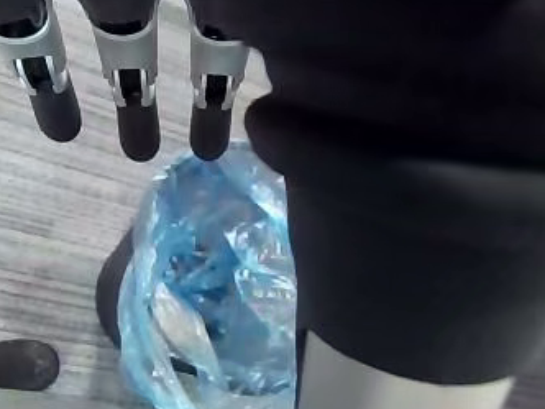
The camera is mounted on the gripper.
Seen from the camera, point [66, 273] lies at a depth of 22.1 inches.
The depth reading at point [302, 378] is 3.6 inches.
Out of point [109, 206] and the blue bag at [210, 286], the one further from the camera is point [109, 206].
